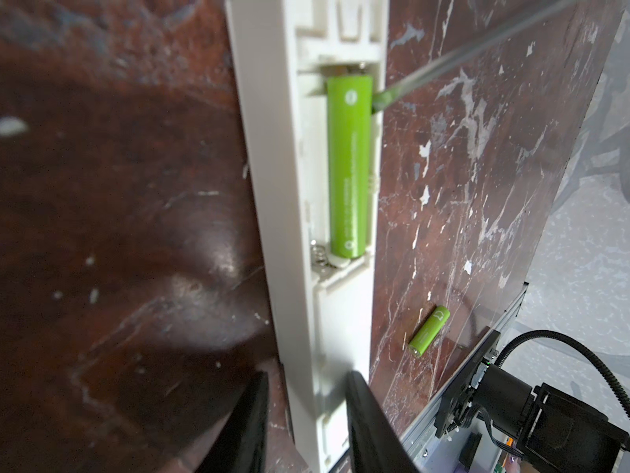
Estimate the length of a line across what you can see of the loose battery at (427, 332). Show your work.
True size ≈ 4.3 cm
Edge pixels: (412, 353), (446, 308)
Size in pixels = sqrt((446 - 412)^2 + (353 - 308)^2) = 56 px
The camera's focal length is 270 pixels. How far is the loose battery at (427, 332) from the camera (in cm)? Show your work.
Distance = focal length * true size / size in pixels = 270 * 4.3 / 56 = 20.7 cm
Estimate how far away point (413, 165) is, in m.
0.127
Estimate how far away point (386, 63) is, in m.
0.095
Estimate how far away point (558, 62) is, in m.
0.243
